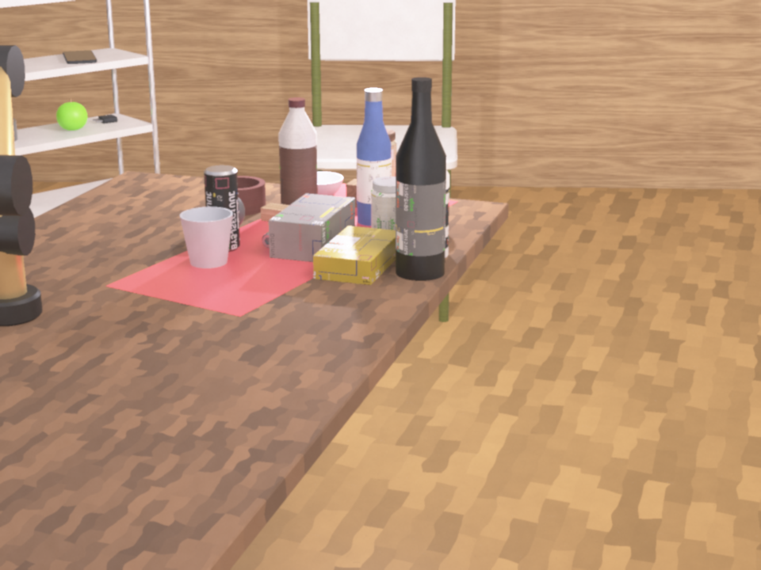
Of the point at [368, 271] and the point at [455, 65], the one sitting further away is the point at [455, 65].
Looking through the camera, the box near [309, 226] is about 1.98 m away.
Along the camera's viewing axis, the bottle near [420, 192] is 1.87 m out.
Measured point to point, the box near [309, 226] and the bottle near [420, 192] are 0.21 m apart.
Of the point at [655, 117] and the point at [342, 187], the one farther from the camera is the point at [655, 117].
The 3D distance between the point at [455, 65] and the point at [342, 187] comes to 2.35 m.
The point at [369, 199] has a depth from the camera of 2.16 m.
